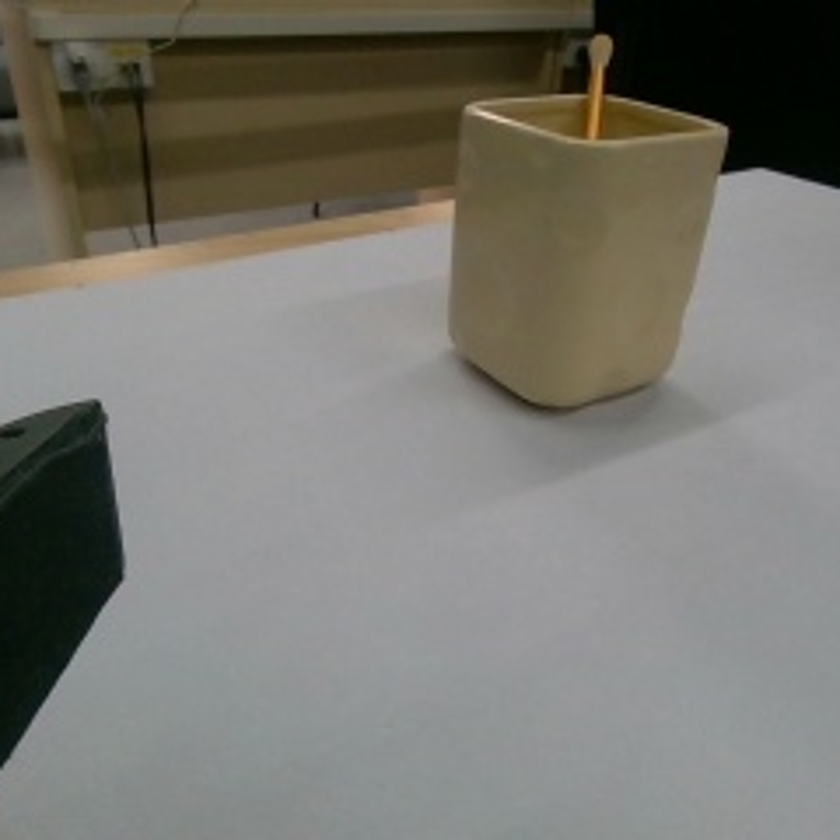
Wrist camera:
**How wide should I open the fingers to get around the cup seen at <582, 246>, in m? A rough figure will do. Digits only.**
0.10

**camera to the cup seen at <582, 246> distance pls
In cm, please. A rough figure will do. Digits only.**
28

